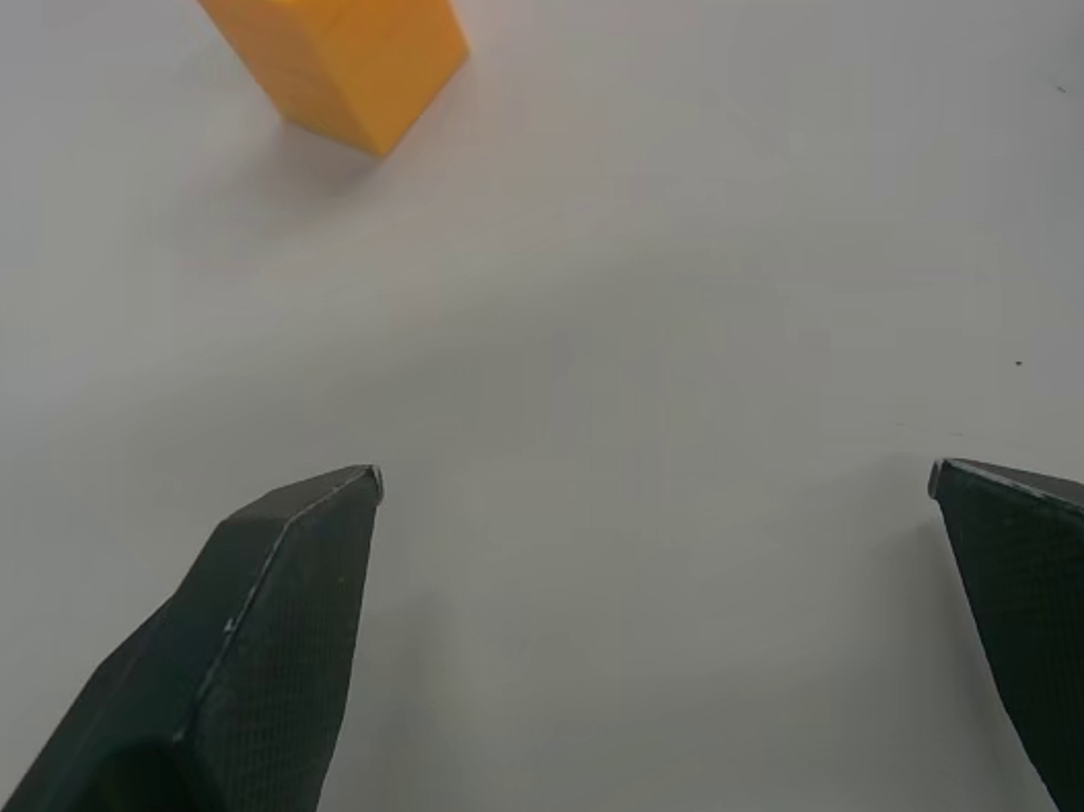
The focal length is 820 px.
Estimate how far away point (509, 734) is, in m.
0.100
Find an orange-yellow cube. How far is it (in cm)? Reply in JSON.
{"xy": [342, 21], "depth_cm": 13.3}
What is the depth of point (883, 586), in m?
0.100
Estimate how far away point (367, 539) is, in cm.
9.4
